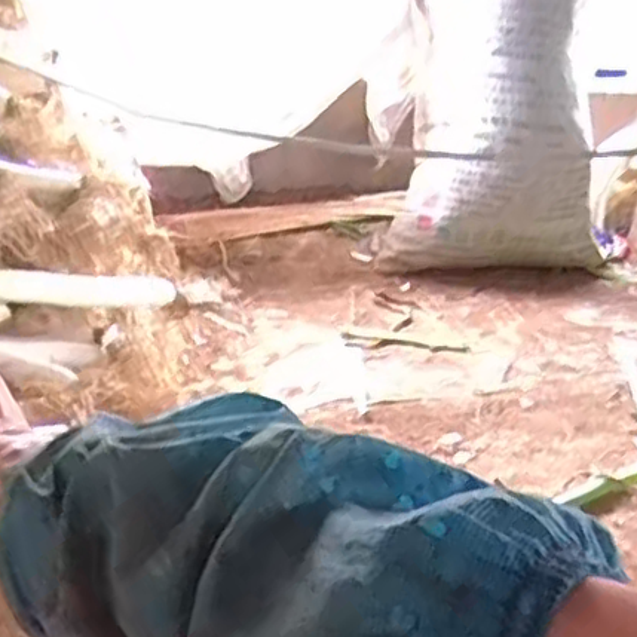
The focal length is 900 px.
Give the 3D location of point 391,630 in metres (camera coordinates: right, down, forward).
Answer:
(0.018, 0.078, 0.222)

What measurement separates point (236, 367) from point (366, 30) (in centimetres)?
90.3

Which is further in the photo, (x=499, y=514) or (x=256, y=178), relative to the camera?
(x=256, y=178)

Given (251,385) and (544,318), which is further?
(544,318)

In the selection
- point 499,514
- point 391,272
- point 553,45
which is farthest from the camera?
point 391,272

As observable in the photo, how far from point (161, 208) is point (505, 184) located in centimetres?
77.1

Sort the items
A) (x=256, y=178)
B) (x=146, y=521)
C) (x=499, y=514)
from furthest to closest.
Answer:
(x=256, y=178) → (x=146, y=521) → (x=499, y=514)

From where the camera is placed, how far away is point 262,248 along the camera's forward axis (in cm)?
183.9

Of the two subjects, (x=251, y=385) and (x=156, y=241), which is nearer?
(x=156, y=241)

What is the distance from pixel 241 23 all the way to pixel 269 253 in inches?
27.88

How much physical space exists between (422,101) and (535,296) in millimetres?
457

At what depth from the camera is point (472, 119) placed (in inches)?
67.73

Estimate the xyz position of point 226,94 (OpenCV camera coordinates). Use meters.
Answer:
(-0.232, -0.568, 2.312)

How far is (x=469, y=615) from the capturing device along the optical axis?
221mm

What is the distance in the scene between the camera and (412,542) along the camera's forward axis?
0.761 feet

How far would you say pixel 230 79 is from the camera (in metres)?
2.29

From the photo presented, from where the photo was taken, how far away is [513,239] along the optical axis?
5.877ft

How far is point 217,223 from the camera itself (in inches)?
78.99

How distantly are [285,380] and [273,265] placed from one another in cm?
48.5

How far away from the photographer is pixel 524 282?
1.77 m

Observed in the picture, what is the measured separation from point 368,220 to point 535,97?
1.457 ft

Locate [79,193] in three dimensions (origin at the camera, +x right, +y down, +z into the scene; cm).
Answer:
(-17.7, -9.2, 67.9)

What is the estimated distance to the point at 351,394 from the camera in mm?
1352
